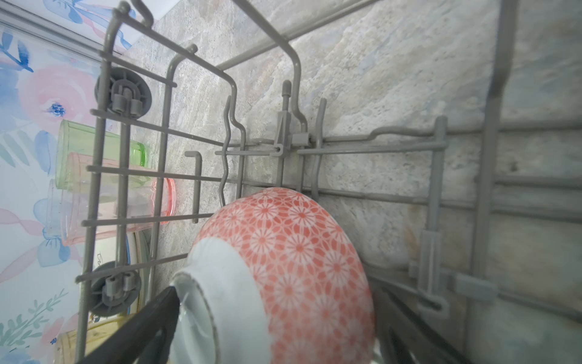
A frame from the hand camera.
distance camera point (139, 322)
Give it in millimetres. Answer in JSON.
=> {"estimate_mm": 70}
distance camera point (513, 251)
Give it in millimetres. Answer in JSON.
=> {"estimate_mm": 75}
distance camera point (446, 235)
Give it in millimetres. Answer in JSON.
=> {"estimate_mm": 87}
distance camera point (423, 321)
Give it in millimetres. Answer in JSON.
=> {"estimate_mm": 72}
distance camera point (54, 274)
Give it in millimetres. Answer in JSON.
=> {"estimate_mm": 459}
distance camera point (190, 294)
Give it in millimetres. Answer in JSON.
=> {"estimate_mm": 77}
